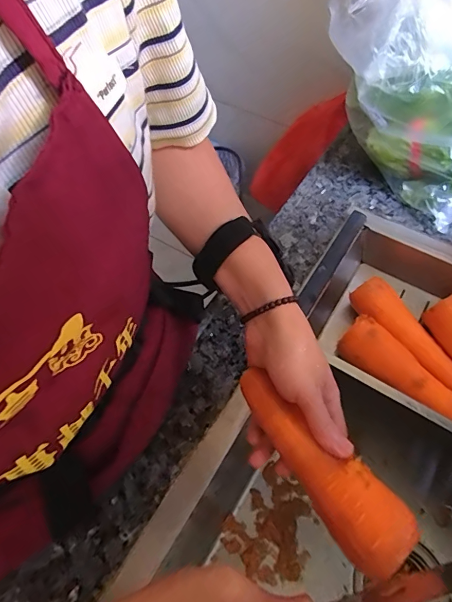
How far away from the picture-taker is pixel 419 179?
0.501 metres

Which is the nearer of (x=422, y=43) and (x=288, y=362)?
(x=288, y=362)

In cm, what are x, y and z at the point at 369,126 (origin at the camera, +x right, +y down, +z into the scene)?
(19.2, -23.3, 51.0)

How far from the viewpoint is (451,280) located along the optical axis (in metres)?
0.482

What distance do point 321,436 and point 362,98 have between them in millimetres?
363

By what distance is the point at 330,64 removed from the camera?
3.149 ft

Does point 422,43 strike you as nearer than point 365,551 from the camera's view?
No

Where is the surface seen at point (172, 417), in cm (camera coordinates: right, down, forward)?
(-5.0, 11.0, 42.4)

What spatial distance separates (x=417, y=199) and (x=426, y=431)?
13.54 inches

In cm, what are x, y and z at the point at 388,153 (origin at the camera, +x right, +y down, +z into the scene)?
(21.3, -19.4, 50.2)

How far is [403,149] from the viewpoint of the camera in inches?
19.12

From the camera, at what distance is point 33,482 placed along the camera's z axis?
1.008ft

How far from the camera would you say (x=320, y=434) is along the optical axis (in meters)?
0.312

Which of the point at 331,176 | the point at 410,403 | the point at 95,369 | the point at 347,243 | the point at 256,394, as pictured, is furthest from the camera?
the point at 331,176

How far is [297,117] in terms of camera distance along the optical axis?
1.083 meters

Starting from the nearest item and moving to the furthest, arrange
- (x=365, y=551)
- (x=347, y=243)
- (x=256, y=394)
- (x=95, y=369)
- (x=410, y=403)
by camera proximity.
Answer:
(x=95, y=369), (x=365, y=551), (x=256, y=394), (x=410, y=403), (x=347, y=243)

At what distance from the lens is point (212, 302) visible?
0.478 meters

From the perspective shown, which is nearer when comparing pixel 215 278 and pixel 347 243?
pixel 215 278

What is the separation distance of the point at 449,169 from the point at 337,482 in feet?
1.247

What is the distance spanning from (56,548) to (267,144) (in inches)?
41.43

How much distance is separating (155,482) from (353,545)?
18.1cm

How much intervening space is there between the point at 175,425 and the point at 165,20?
344mm

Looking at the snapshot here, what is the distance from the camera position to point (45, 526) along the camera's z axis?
1.088 feet
